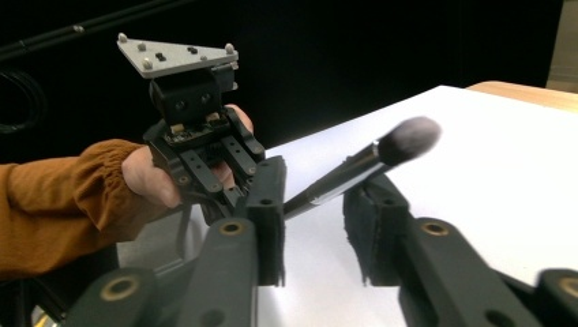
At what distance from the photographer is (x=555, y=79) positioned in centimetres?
135.2

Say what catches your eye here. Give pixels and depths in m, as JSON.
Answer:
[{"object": "makeup brush", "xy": [361, 166], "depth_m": 0.066}]

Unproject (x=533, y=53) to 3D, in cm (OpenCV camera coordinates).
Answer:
(87.4, -38.8, 104.8)

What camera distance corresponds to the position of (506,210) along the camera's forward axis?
26.2 cm

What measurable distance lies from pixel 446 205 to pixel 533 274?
3.60 inches

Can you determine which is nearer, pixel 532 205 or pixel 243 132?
pixel 243 132

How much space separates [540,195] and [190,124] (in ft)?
1.018

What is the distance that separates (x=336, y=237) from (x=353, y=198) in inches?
8.63

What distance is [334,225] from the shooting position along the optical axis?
310mm

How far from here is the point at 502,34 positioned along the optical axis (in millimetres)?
1035

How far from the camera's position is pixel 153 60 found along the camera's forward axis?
0.192 metres

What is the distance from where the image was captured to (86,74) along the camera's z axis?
820 mm

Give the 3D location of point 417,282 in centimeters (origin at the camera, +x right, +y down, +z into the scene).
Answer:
(2.7, 2.5, 6.2)

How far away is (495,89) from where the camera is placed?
535 mm

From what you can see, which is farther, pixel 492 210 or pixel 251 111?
pixel 251 111

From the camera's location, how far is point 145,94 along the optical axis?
874mm

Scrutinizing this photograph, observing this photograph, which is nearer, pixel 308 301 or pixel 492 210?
pixel 308 301

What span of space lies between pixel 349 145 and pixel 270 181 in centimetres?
38.1
